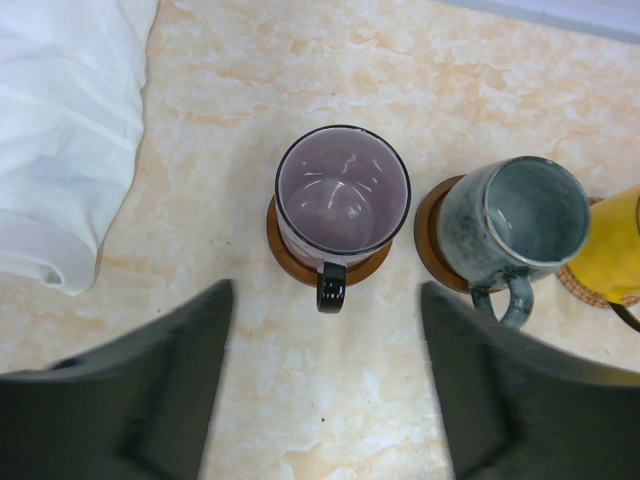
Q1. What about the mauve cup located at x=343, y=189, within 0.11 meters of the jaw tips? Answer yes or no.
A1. No.

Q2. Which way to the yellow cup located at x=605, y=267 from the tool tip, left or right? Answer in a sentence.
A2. Compared with the jaws, the yellow cup located at x=605, y=267 is off to the right.

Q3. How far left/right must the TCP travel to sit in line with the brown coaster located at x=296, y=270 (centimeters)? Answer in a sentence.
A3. Laterally, the brown coaster located at x=296, y=270 lies away from the gripper tips by 2.5 centimeters left.

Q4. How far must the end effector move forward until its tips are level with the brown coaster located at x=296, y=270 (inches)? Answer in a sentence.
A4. The remaining forward travel before the fingers are even with the brown coaster located at x=296, y=270 is 4.2 inches.

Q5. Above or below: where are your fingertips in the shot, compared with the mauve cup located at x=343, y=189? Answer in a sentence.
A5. In the shot, the fingertips are below the mauve cup located at x=343, y=189.

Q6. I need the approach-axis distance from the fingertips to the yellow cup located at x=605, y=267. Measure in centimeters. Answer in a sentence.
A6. The fingertips would come level with the yellow cup located at x=605, y=267 after a forward move of 10.4 centimeters.

